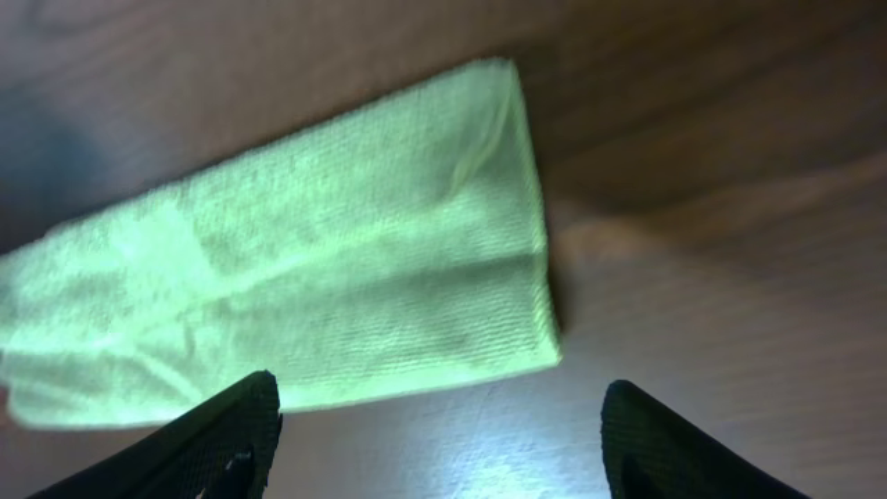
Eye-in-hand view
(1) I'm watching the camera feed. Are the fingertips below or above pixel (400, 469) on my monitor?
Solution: above
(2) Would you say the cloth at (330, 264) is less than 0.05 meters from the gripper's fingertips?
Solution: nope
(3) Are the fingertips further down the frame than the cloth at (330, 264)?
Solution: yep
